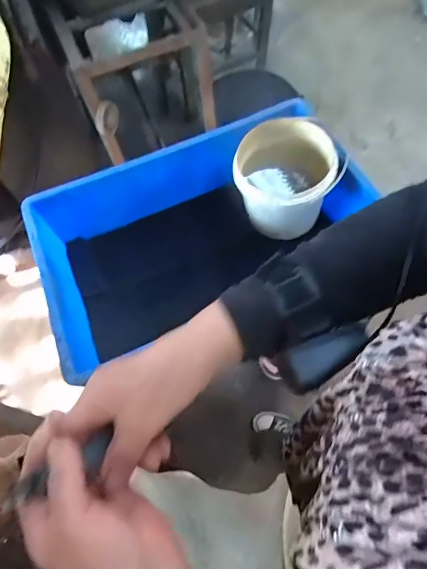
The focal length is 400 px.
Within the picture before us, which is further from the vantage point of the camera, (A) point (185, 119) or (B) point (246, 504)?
(A) point (185, 119)

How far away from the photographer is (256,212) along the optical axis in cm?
68.8

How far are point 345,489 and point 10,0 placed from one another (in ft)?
3.79

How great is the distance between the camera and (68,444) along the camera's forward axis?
0.28 m

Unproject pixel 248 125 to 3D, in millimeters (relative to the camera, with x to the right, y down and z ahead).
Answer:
(61, -277, 697)

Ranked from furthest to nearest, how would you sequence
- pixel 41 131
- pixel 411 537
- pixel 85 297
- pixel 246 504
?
pixel 41 131 > pixel 85 297 > pixel 246 504 > pixel 411 537

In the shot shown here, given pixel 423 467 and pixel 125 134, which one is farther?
pixel 125 134

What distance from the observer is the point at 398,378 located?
209mm

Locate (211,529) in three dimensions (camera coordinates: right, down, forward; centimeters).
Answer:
(-0.2, 32.2, 52.4)

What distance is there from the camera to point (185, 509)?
0.55m

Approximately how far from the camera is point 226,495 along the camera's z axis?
0.67 meters

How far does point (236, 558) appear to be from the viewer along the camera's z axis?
19.39 inches

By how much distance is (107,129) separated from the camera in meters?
1.17

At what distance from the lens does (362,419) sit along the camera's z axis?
212mm

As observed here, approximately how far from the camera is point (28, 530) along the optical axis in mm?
258

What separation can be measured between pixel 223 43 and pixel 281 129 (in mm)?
1595

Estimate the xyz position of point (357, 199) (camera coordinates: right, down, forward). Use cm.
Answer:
(23.2, -13.7, 64.2)

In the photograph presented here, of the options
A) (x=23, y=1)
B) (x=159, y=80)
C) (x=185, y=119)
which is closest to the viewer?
(x=23, y=1)

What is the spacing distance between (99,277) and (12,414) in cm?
34.5

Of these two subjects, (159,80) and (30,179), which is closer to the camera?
(30,179)

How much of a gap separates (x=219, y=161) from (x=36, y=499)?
0.63m

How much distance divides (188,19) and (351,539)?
1.27 metres

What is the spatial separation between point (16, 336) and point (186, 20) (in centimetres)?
115.3
